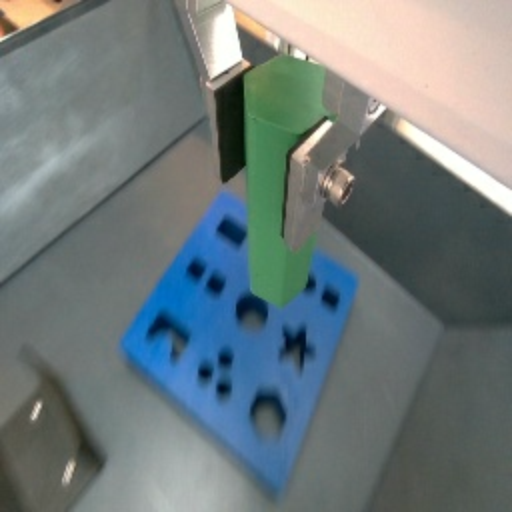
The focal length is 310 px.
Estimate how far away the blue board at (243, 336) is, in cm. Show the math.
Real size ≈ 22.9 cm
Edge pixels: (160, 281), (321, 388)
Size in the image = √((321 − 160)² + (388 − 281)²) = 193 px
Depth = focal length × real size / size in the image = 310 × 22.9 / 193 = 36.8 cm
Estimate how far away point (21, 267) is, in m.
0.47
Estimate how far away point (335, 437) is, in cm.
38.9
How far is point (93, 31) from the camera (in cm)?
52.1
